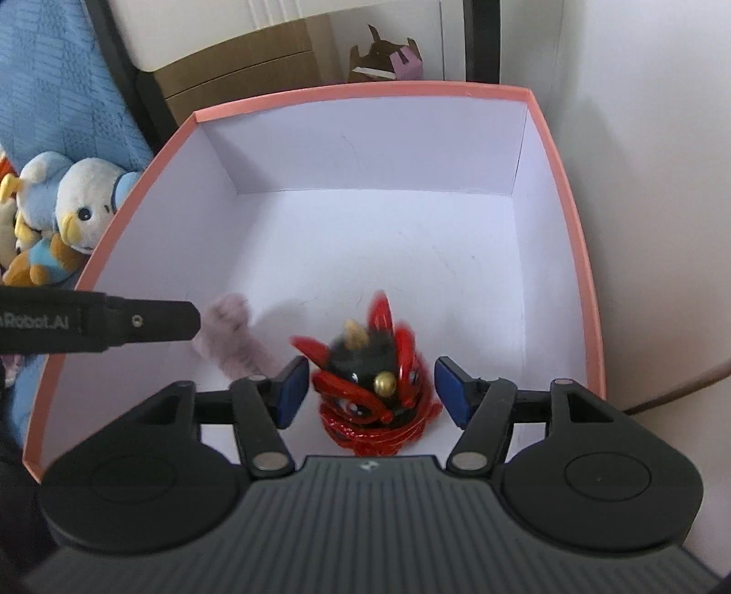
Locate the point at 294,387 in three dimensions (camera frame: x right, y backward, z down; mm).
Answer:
(-27, -111, 30)

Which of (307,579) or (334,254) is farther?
(334,254)

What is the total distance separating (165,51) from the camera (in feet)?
0.645

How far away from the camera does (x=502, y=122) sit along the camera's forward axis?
0.231 m

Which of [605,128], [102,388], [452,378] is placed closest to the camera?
[452,378]

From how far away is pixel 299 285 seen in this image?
0.889 feet

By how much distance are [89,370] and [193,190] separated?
6.79 inches

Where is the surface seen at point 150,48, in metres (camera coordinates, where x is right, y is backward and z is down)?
(-0.190, -0.189, -0.211)

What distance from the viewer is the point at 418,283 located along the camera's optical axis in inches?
10.07

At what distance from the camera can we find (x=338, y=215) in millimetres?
299

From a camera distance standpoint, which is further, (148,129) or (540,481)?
(148,129)

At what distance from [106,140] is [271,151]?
21.2 centimetres

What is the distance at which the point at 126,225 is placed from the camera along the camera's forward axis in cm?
20.1

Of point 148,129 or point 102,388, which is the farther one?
point 148,129

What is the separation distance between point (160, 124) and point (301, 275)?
212mm

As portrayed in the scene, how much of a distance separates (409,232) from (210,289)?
0.581 feet

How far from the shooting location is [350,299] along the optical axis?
0.258 m

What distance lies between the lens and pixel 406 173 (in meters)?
0.288

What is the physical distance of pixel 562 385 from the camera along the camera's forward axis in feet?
0.287

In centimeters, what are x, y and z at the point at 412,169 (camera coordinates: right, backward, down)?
(3.2, -28.3, -11.0)

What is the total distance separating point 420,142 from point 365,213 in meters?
0.077

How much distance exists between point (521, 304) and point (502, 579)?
0.225 metres

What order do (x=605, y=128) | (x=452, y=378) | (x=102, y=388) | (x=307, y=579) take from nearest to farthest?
1. (x=307, y=579)
2. (x=452, y=378)
3. (x=102, y=388)
4. (x=605, y=128)
